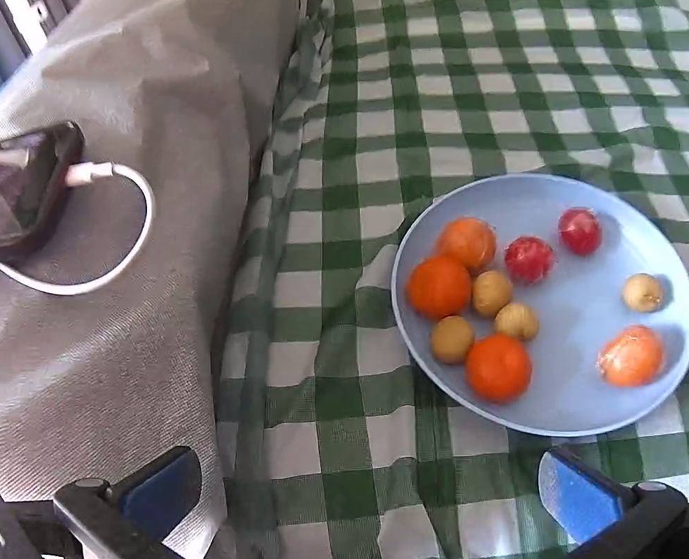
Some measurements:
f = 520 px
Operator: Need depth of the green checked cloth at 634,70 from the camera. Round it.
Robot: 47 centimeters
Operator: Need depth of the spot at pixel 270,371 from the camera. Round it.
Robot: 31 centimeters
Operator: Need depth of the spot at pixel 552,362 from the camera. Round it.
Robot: 29 centimeters
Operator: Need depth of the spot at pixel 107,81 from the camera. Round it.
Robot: 27 centimeters
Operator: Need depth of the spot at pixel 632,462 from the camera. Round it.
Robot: 25 centimeters
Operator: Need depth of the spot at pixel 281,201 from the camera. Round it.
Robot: 39 centimeters
